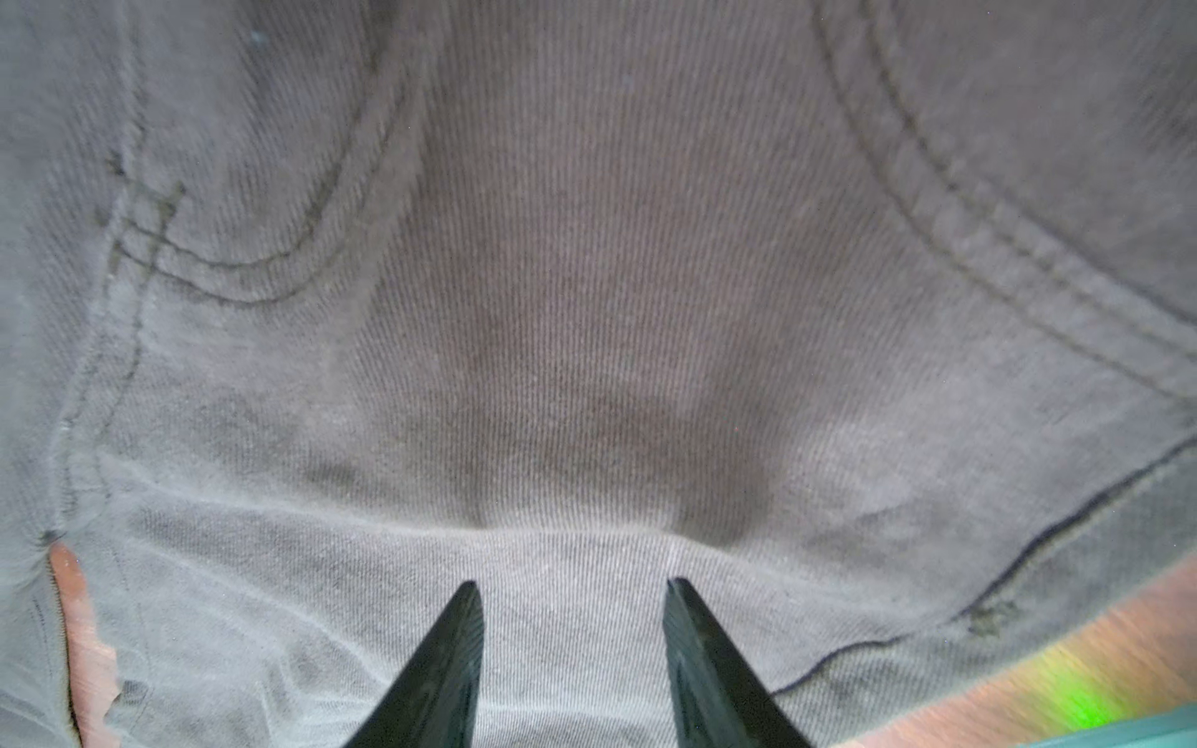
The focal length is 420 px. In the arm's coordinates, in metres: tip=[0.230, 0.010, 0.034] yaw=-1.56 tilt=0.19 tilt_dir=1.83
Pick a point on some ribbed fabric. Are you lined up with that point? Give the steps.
Ribbed fabric: at (571, 302)
Going straight down, the gripper lands at: (584, 532)
Offset right in the picture ≈ -0.004 m
Offset up in the picture ≈ 0.059 m
Picture right, in the arm's axes = (cos(yaw), sin(yaw)) = (cos(-1.56), sin(-1.56)) = (0.011, -1.000)
Picture up, in the arm's axes = (-sin(yaw), cos(yaw)) = (1.000, 0.011)
Move = offset right × picture right + offset up × picture up = -0.004 × (0.011, -1.000) + 0.059 × (1.000, 0.011) = (0.059, 0.005) m
Goal = tip + move = (0.230, 0.010) + (0.059, 0.005) = (0.289, 0.015) m
Distance to move = √(0.059² + 0.005²) = 0.059 m
Lined up (within 0.02 m)? 0.059 ≥ 0.02, so no
